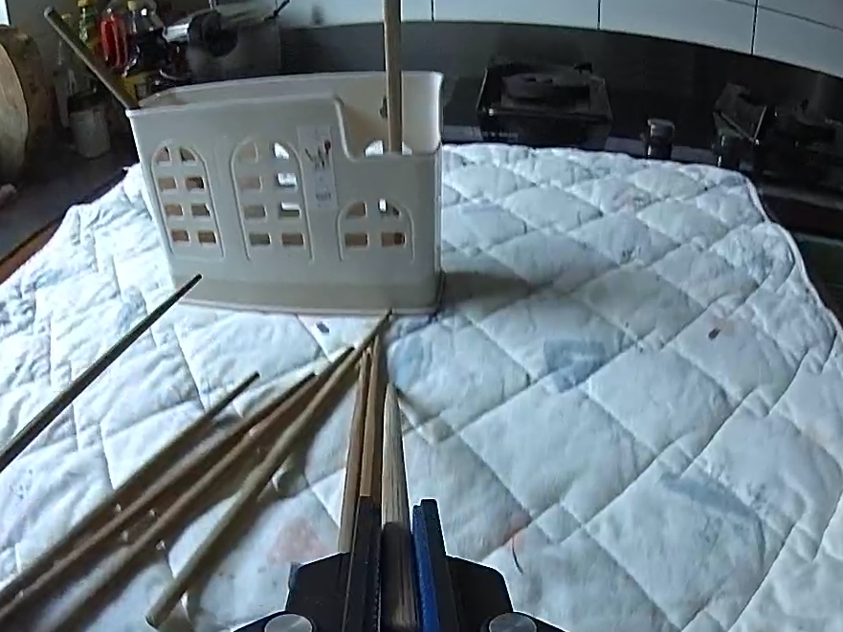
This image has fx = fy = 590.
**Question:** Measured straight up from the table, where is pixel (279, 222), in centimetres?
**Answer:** 6.5

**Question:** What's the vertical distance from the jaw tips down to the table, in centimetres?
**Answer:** 10.0

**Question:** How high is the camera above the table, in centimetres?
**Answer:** 21.0

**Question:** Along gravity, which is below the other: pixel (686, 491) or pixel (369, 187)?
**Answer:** pixel (686, 491)

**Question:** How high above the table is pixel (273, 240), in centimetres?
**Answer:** 5.2

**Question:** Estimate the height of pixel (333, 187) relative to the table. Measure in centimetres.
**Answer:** 8.8

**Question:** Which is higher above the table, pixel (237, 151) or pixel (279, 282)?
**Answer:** pixel (237, 151)

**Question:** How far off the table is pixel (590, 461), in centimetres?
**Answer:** 0.0

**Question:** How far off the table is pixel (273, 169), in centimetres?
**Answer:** 10.0

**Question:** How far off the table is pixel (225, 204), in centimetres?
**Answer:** 7.7

